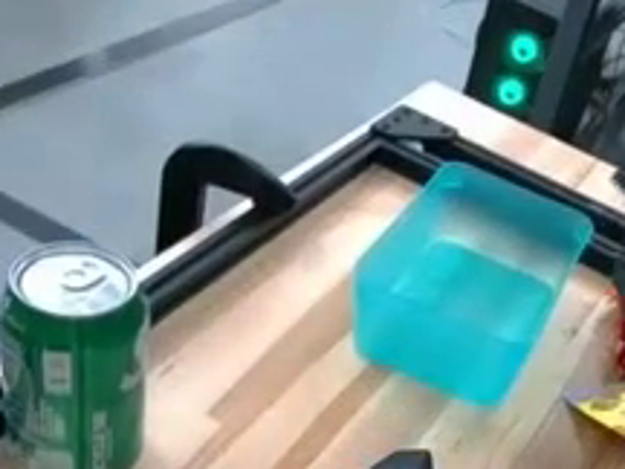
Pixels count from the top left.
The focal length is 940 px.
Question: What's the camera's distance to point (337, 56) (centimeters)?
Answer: 309.4cm

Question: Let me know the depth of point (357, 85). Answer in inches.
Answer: 116.9in

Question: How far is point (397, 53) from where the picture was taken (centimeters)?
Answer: 320.2cm

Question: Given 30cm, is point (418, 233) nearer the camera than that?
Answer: no

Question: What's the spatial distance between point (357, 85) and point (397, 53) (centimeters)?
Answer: 30.9cm

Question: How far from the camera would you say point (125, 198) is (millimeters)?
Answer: 2304mm

